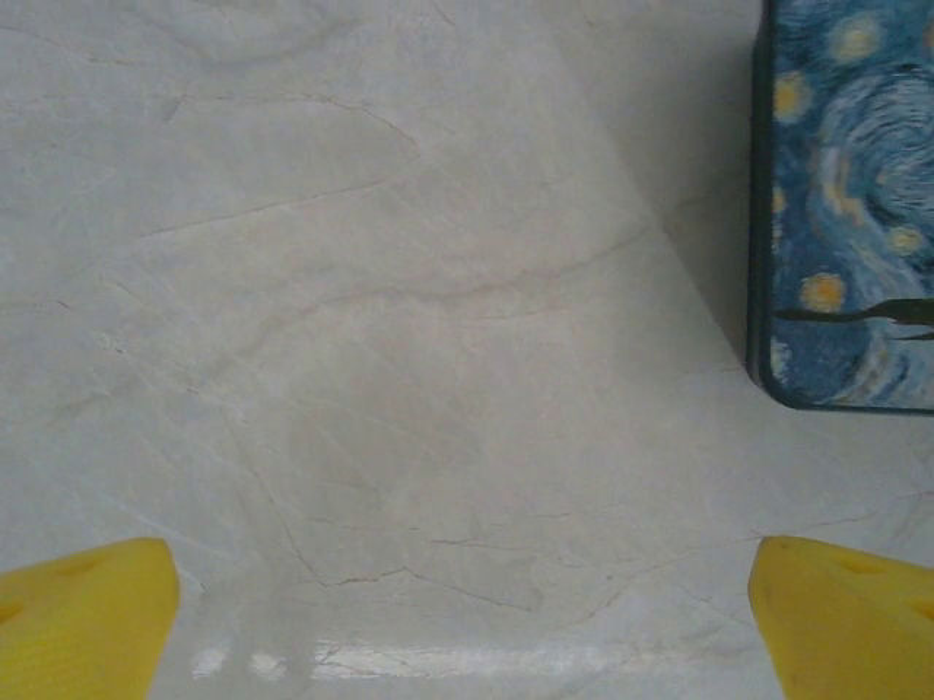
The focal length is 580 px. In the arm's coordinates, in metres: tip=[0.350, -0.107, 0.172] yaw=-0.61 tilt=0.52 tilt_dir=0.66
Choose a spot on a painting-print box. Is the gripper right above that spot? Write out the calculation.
Painting-print box: at (841, 222)
Spot straight below the gripper: (400, 451)
Error right in the picture ≈ 0.142 m
Error up in the picture ≈ 0.082 m
Picture right, in the arm's axes = (cos(yaw), sin(yaw)) = (cos(-0.61), sin(-0.61)) = (0.820, -0.573)
Picture up, in the arm's axes = (-sin(yaw), cos(yaw)) = (0.573, 0.820)
Move = error right * picture right + error up * picture up = 0.142 * (0.820, -0.573) + 0.082 * (0.573, 0.820) = (0.163, -0.014) m
Goal = tip + move = (0.350, -0.107) + (0.163, -0.014) = (0.513, -0.121) m
Distance to move = sqrt(0.163^2 + (-0.014)^2) = 0.164 m
Lined up (within 0.02 m)? 0.164 >= 0.02, so no
